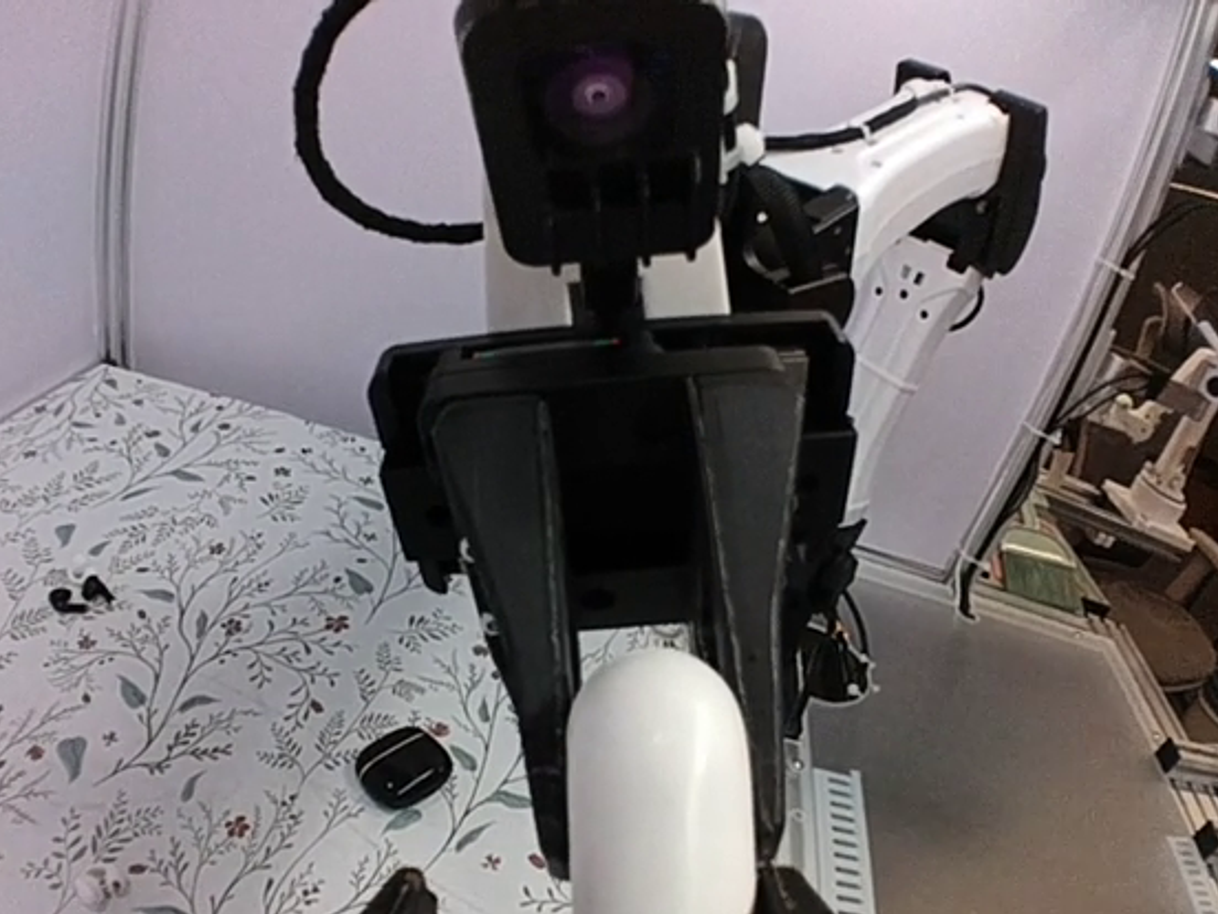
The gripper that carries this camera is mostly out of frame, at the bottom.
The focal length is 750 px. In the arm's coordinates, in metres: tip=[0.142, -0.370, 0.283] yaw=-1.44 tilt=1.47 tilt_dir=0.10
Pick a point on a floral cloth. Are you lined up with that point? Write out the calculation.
Floral cloth: at (166, 738)
Where the gripper would land if lowered straight down: (596, 900)
Offset right in the image: about -0.192 m
Offset up in the image: about 0.207 m
Image right, in the arm's axes = (cos(yaw), sin(yaw)) = (cos(-1.44), sin(-1.44)) = (0.130, -0.991)
Image up, in the arm's axes = (-sin(yaw), cos(yaw)) = (0.991, 0.130)
Move = offset right * image right + offset up * image up = -0.192 * (0.130, -0.991) + 0.207 * (0.991, 0.130) = (0.180, 0.217) m
Target = tip + move = (0.142, -0.370) + (0.180, 0.217) = (0.322, -0.153) m
Distance to move = sqrt(0.180^2 + 0.217^2) = 0.282 m
Lined up (within 0.02 m)? 0.282 >= 0.02, so no
